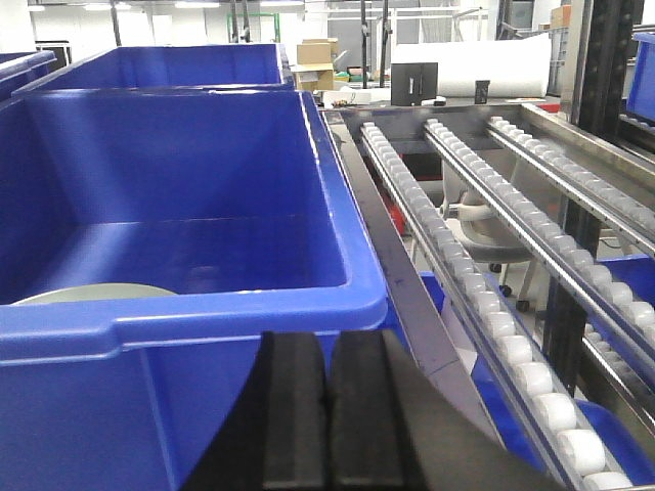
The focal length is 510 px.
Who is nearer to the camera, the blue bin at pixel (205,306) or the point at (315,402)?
The point at (315,402) is nearer the lens.
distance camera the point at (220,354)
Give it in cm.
The depth is 22.0 cm.
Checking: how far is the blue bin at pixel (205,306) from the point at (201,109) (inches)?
That's roughly 17.7 in.
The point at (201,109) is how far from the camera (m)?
I'd say 0.607 m.
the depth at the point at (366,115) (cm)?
It's 106.7 cm away.
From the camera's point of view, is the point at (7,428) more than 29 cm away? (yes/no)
No
